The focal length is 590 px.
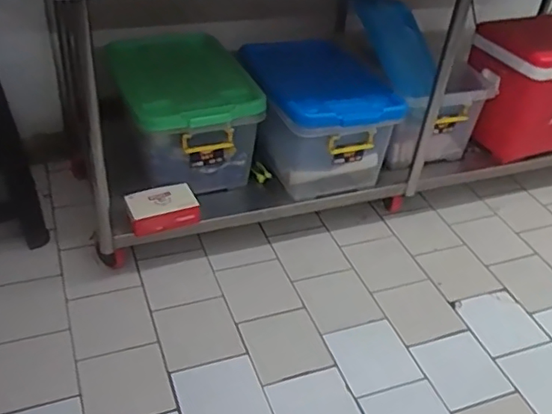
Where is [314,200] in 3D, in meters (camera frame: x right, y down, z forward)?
(0.112, -0.019, 1.719)

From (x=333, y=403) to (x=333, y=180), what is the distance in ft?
2.093

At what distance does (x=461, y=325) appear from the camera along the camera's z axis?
1.609 metres

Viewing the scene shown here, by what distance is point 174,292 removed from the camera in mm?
1626

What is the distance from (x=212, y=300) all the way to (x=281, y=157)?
448 mm

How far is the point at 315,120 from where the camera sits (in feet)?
5.071

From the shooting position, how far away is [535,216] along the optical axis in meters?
2.008

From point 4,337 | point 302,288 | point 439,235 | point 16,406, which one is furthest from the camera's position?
point 439,235

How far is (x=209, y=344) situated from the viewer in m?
1.504

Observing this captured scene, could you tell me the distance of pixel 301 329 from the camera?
156.3 cm

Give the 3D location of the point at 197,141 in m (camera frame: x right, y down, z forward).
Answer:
(-0.208, -0.173, 1.559)

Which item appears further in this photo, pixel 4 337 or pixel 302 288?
pixel 302 288

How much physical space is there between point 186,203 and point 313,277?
43.2cm

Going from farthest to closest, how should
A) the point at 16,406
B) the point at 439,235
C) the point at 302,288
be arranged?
the point at 439,235, the point at 302,288, the point at 16,406

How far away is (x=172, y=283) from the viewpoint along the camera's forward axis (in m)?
1.661

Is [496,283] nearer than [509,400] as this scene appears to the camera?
No

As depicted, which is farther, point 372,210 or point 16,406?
point 372,210

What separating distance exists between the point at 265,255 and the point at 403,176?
489 mm

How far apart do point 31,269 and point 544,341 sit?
1421mm

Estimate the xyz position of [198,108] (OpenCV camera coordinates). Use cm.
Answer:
(-20.6, -26.2, 157.2)

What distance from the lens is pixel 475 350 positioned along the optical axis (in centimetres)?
154.3

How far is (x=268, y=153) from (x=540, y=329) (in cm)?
89.5

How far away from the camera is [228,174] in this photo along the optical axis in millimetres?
1709
